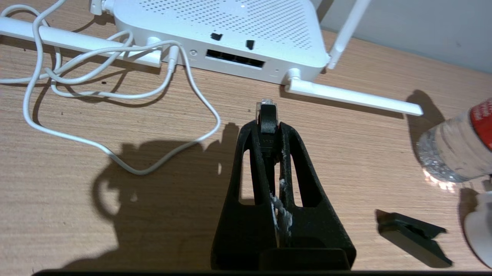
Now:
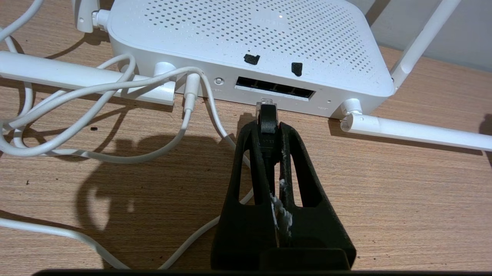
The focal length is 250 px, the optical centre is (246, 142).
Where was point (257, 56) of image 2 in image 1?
[221, 35]
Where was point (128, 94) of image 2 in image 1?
[128, 57]
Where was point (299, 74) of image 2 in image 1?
[251, 48]
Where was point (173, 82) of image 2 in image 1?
[159, 51]
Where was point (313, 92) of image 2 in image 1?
[263, 62]
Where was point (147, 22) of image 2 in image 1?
[141, 8]
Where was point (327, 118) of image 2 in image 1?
[278, 84]
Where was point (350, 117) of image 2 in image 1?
[291, 81]
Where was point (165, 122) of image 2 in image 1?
[154, 81]
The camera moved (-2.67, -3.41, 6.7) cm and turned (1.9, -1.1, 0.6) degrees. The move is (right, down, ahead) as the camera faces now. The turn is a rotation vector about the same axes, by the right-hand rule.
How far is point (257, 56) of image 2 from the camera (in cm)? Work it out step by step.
In image 1: (221, 35)
Lens distortion: small
With the camera's turn undone = (221, 35) rotated by (-1.9, 1.1, -0.6) degrees = (225, 45)
Shift in x = 225 - 257 = -32 px
Pixels from centre = 225 - 246 = -21 px
Depth = (focal length * move right - pixels from centre * move ahead) / shift = (250 * (-2.67) - (-21) * 6.7) / (-32) = (-667.5 - (-140.7)) / (-32) = -526.8 / (-32) = 16.5 cm
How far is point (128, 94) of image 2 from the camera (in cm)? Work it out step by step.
In image 1: (128, 57)
Lens distortion: small
With the camera's turn undone = (128, 57) rotated by (-1.9, 1.1, -0.6) degrees = (134, 68)
Shift in y = 68 - 94 = -26 px
Pixels from centre = 68 - 142 = -74 px
Depth = (focal length * move down - pixels from centre * move ahead) / shift = (250 * (-3.41) - (-74) * 6.7) / (-26) = (-852.5 - (-495.8)) / (-26) = -356.7 / (-26) = 13.7 cm
